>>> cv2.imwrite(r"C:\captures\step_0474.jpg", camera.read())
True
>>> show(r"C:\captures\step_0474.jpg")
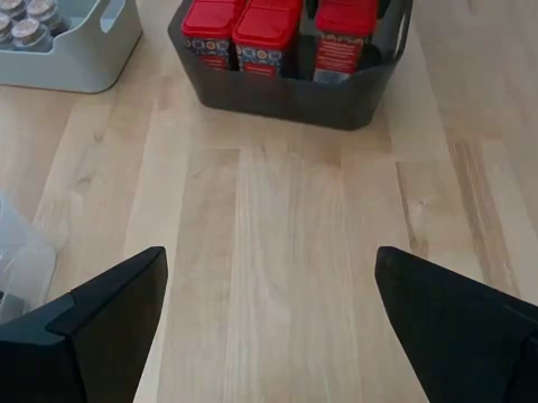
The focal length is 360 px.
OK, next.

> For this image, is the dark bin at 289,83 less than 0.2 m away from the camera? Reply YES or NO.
NO
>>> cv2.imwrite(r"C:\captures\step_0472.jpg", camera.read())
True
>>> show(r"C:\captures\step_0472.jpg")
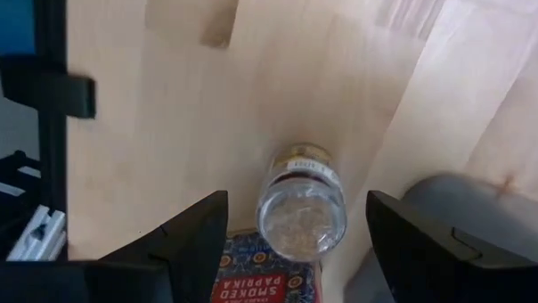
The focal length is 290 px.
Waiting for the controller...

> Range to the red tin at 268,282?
0.145 m
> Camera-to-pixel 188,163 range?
0.178 m
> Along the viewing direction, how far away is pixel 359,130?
0.156 m
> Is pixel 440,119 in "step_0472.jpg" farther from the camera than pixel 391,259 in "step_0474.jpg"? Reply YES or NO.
YES
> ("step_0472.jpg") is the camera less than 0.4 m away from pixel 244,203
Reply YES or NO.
YES
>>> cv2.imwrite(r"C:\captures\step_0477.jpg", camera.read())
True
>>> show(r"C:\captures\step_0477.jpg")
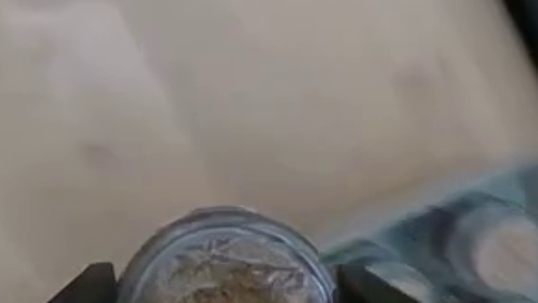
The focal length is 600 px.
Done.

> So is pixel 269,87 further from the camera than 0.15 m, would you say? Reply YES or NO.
YES
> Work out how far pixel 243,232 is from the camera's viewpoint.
0.094 m
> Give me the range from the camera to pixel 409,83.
0.300 m
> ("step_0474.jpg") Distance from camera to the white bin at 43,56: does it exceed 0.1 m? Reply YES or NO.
YES
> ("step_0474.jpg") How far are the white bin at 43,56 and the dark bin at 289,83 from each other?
0.249 m
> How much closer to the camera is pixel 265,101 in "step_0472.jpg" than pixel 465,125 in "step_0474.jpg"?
0.191 m
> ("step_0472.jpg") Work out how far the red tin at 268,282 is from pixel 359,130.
0.093 m
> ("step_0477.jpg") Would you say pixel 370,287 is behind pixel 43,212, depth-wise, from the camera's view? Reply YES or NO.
NO
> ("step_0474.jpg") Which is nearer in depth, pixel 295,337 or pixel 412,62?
pixel 295,337
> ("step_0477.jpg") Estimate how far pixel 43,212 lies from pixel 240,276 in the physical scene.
0.196 m
